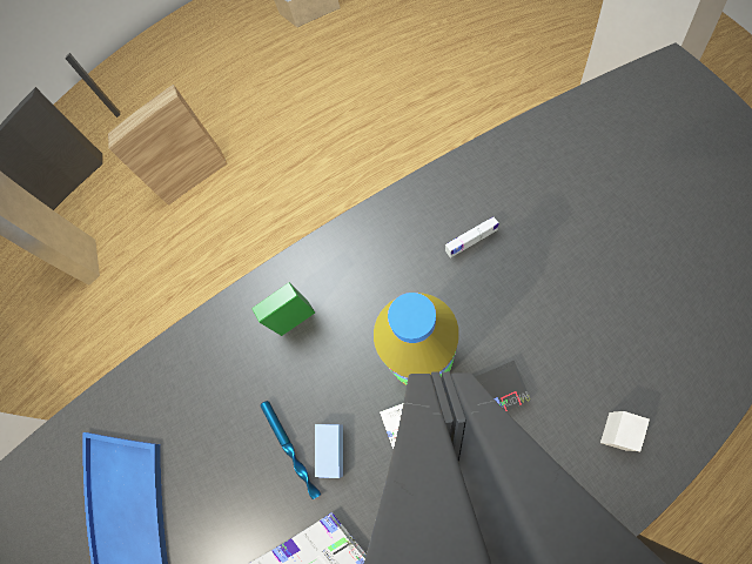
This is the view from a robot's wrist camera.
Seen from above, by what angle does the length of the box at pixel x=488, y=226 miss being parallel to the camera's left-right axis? 29 degrees
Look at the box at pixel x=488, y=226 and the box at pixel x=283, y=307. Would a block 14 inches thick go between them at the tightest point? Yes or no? No
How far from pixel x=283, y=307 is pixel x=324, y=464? 6 inches
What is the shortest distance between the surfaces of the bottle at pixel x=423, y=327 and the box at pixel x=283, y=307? 4 inches
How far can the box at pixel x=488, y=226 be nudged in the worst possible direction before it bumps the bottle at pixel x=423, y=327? 3 inches
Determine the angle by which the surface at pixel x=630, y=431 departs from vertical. 90 degrees
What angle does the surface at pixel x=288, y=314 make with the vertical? 0 degrees
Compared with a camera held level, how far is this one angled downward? 67 degrees
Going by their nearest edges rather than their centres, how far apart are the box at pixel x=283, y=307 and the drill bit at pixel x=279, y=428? 3 inches
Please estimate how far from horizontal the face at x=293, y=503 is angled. 0 degrees
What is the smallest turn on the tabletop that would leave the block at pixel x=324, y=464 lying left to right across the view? 89 degrees
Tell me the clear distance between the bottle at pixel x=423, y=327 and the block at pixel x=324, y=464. 3 inches
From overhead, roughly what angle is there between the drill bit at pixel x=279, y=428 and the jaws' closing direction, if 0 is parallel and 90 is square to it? 57 degrees
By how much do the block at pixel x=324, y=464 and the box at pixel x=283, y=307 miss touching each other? 4 inches
